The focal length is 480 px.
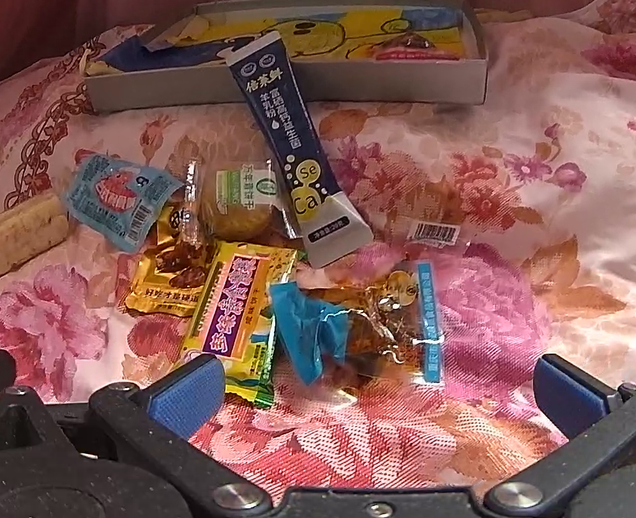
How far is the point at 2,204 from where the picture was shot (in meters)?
0.359

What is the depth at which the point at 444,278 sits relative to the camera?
0.282 meters

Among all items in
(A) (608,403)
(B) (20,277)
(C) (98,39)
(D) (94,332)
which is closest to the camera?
(A) (608,403)

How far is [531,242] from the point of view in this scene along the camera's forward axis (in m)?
0.287

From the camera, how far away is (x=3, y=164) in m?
0.373

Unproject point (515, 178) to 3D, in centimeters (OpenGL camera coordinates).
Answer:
(13.2, 5.4, -29.8)

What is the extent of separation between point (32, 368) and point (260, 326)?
5.74 inches

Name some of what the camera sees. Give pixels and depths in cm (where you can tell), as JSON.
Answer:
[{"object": "yellow cartoon-print bag", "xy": [323, 33], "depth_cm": 49.1}, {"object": "reddish packet", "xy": [412, 46]}, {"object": "light blue packet", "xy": [119, 194], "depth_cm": 32.9}, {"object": "yellow wafer pack", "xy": [240, 321], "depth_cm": 25.7}, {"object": "dark blue stick sachet", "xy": [297, 148], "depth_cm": 31.3}, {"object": "gold packet", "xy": [170, 279], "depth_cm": 29.6}]

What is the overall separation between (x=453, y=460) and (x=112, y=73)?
0.389 metres

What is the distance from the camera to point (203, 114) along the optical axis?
35.9 centimetres

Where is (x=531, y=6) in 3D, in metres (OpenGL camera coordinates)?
(0.298, 0.365, -0.566)

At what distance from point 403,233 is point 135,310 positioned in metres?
0.179

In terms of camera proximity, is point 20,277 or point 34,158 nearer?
point 20,277

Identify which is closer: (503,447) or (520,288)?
(503,447)

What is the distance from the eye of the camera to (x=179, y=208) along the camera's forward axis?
1.071ft

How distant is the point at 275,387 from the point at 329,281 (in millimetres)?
83

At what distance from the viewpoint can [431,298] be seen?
0.256 m

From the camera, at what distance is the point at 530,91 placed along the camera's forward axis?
343 mm
